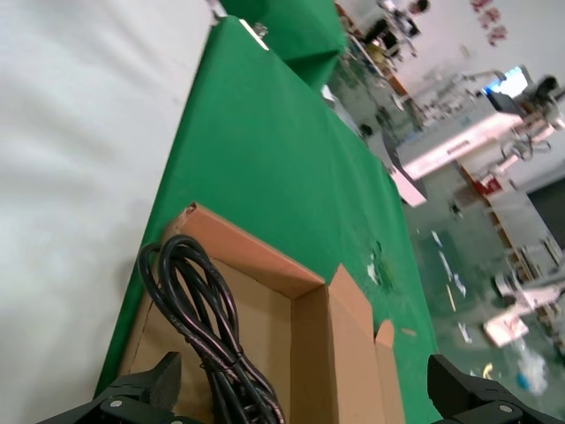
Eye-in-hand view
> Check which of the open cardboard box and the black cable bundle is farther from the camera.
open cardboard box
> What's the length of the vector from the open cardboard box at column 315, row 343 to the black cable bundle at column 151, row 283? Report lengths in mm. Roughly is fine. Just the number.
205
